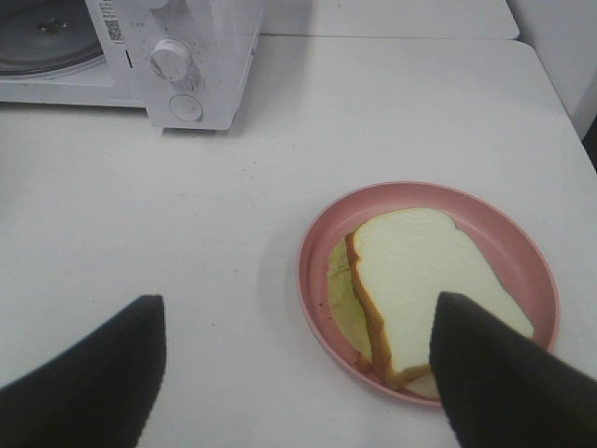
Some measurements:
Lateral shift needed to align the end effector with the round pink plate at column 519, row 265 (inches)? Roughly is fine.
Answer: 8 inches to the right
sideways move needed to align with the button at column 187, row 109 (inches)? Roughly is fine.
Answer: 4 inches to the left
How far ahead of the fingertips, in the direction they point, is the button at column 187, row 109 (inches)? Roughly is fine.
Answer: 17 inches
